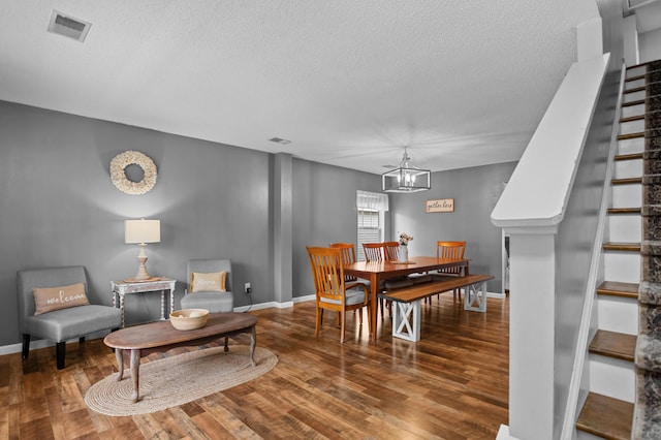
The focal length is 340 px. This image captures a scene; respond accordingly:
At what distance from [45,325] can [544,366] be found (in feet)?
12.4

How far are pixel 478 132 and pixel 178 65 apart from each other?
362cm

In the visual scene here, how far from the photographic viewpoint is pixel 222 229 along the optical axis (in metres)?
5.07

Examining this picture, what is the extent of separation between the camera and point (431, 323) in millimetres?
4469

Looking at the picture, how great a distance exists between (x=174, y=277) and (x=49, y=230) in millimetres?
1424

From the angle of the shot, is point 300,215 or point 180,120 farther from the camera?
point 300,215

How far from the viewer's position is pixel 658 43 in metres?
3.28

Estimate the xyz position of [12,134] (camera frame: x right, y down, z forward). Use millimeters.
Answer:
(-3223, -865, 3477)

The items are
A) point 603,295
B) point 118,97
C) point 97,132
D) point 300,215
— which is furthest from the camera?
point 300,215

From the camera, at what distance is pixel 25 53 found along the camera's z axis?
2.49 metres

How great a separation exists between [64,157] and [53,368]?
218 cm

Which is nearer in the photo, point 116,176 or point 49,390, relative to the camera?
point 49,390

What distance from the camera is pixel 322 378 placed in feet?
9.16

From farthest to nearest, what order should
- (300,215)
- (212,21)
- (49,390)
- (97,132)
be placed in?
(300,215) → (97,132) → (49,390) → (212,21)

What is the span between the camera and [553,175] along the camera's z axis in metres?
1.13

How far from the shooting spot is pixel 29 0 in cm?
195

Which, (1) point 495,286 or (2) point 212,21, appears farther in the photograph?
(1) point 495,286

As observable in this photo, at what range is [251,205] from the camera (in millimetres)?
5430

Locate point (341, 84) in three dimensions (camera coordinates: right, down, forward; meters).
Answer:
(0.10, -1.20, 3.03)

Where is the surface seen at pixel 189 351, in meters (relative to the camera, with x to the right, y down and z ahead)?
(-1.42, 1.33, 3.46)

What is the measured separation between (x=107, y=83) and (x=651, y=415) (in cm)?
399

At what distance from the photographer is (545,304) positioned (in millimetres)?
1011

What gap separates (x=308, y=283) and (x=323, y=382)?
136 inches
